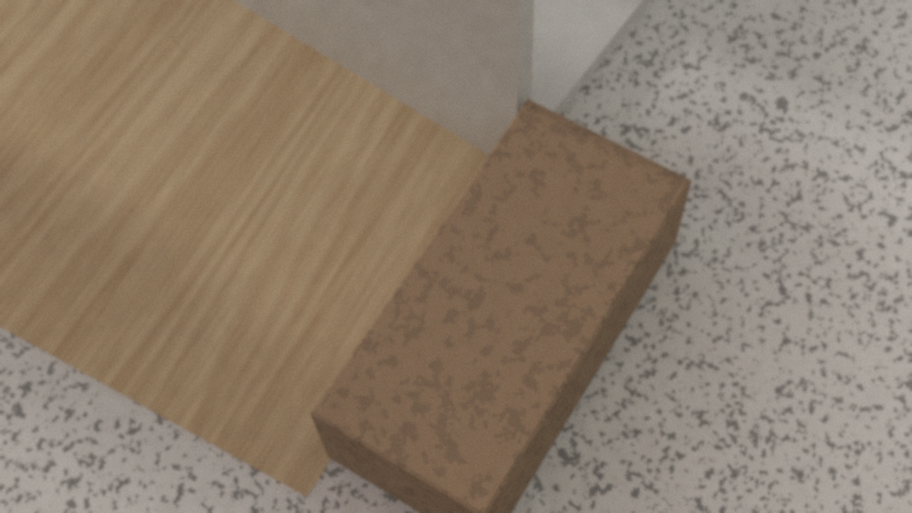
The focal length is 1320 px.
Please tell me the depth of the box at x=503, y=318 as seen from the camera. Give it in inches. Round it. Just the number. 13
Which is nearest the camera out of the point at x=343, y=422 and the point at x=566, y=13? point at x=343, y=422
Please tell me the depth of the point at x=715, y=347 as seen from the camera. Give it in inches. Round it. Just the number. 14
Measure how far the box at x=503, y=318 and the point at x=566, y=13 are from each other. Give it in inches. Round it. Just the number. 5
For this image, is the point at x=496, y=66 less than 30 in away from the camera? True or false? True.
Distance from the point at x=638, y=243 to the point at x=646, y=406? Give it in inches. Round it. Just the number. 2
